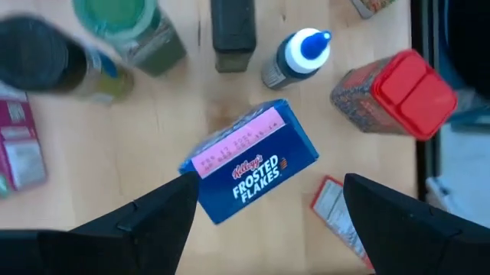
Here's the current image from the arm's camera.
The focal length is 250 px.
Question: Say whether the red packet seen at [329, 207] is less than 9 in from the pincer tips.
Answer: Yep

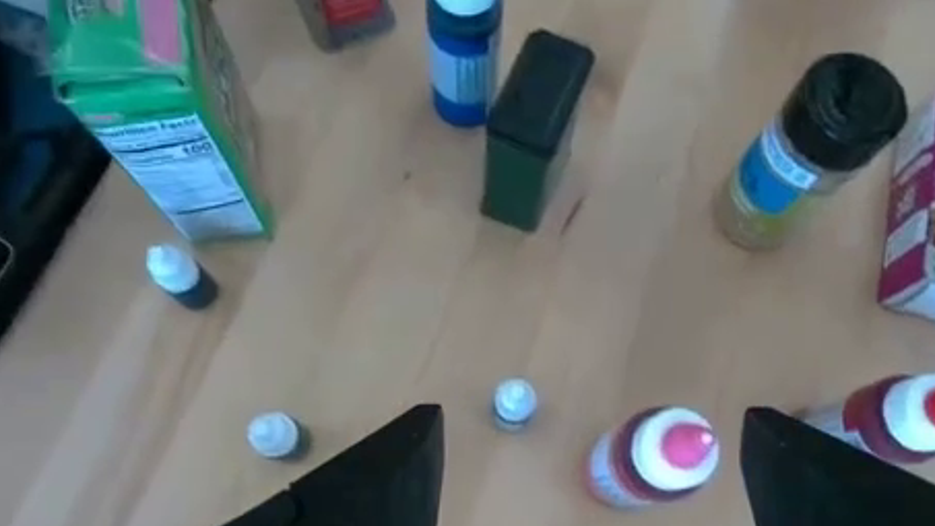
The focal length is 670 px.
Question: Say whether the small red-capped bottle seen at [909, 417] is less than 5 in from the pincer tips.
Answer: Nope

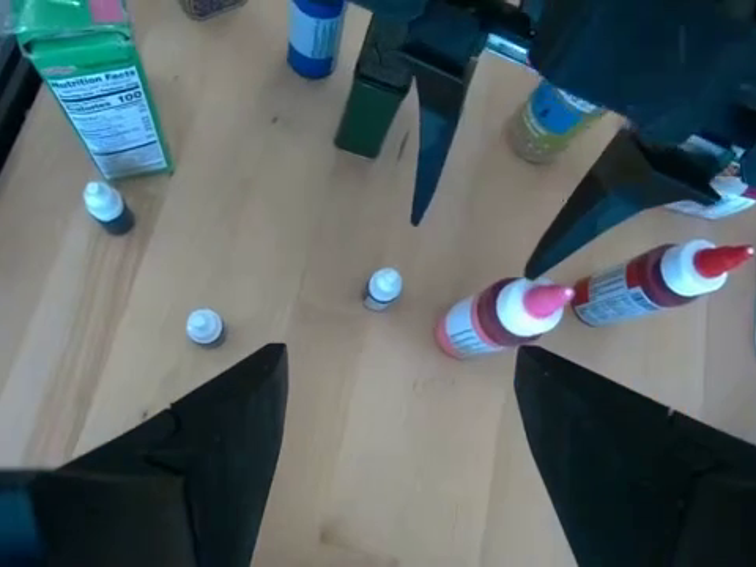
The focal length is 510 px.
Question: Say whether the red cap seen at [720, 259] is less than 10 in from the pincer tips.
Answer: Yep

